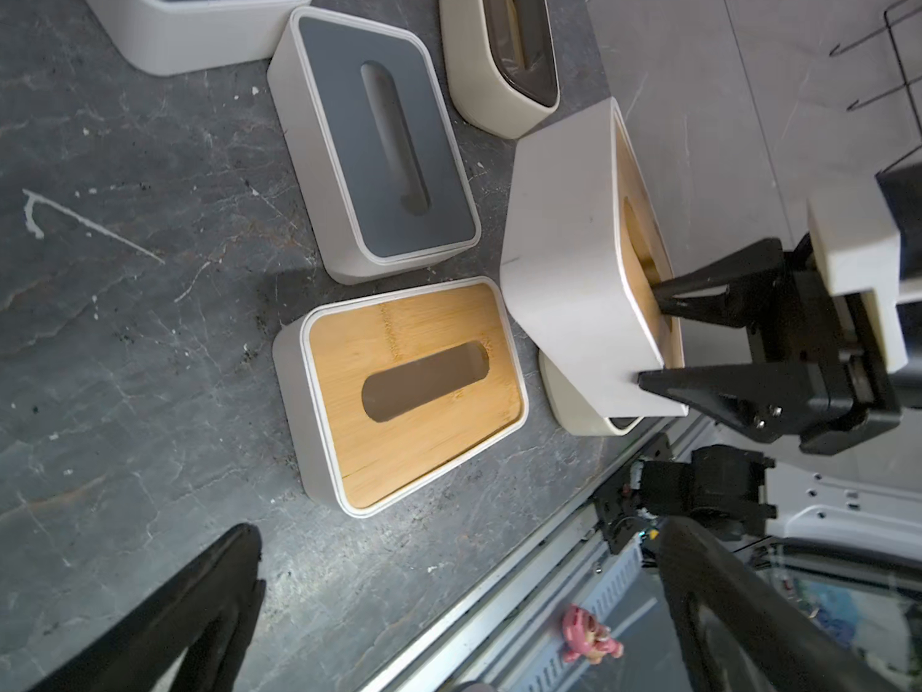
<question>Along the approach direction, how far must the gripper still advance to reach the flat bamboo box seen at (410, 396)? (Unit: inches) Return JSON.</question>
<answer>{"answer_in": 6.5}</answer>
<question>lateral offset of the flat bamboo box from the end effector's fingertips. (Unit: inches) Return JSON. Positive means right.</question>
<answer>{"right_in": -1.4}</answer>
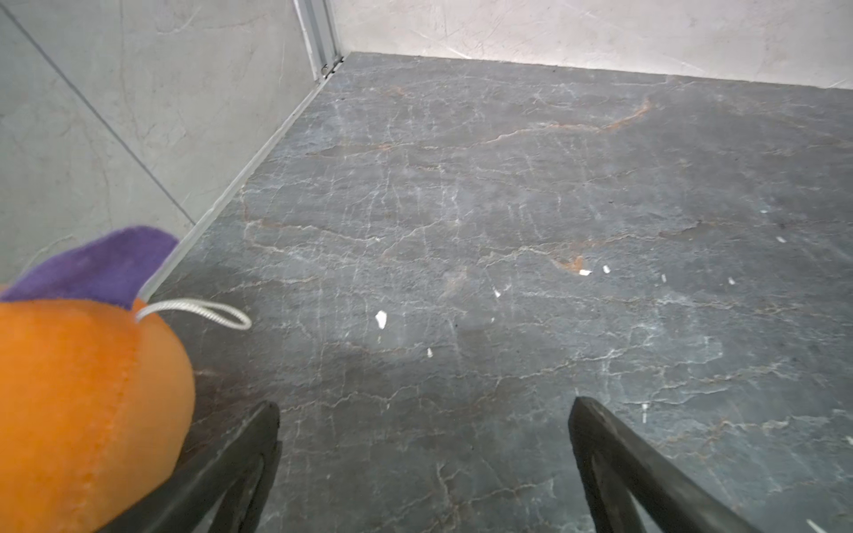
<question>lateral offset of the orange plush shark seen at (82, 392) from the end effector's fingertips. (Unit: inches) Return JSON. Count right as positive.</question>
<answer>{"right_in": -3.8}</answer>
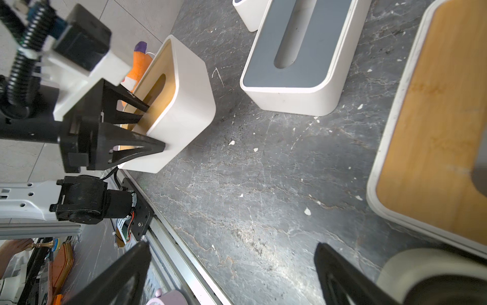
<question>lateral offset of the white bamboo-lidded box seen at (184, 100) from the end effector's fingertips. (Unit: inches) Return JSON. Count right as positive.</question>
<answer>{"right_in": -2.3}</answer>
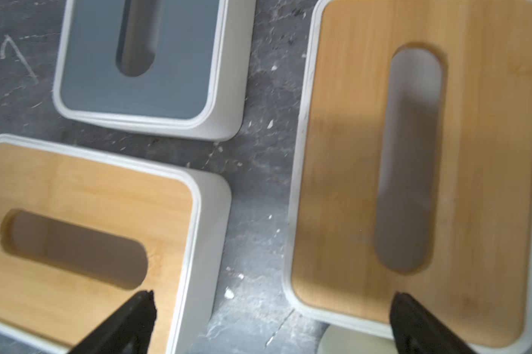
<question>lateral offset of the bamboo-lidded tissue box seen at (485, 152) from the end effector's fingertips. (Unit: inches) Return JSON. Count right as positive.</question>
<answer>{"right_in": 4.3}</answer>
